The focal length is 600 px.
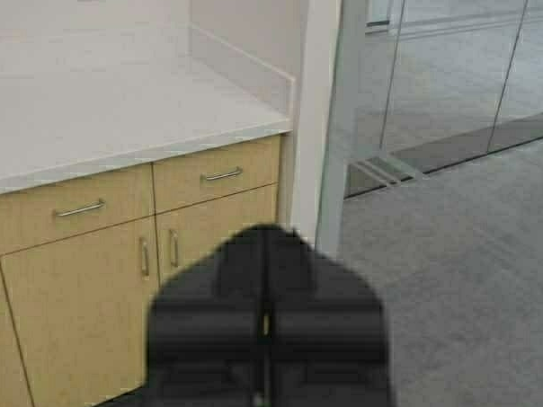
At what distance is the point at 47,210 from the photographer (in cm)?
119.9

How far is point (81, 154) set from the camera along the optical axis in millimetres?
1190

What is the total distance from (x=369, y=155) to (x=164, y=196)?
0.488 m

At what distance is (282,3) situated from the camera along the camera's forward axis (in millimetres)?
1321

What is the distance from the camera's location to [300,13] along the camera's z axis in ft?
4.176

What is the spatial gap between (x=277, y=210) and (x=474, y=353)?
62.0 centimetres

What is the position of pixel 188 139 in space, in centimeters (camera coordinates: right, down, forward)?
(-17.7, -13.6, 127.7)

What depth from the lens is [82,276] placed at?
131.3cm

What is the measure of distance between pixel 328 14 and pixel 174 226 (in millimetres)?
580

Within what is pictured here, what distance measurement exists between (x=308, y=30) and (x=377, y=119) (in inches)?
10.16

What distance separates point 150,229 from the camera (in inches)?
53.02

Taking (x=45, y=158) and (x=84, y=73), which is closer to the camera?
(x=45, y=158)

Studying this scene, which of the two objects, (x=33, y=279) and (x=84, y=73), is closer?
(x=33, y=279)

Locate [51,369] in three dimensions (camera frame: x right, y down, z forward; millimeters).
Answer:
(-513, 389, 1385)

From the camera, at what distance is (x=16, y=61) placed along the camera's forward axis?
5.104 feet

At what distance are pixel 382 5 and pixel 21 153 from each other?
2.646 ft

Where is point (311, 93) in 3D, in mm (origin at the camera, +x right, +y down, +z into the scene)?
(90, -248, 1356)

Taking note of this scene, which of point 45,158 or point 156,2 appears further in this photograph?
point 156,2

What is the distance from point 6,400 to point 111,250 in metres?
0.432

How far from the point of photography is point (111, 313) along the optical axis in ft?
4.592

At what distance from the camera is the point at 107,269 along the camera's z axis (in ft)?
4.386
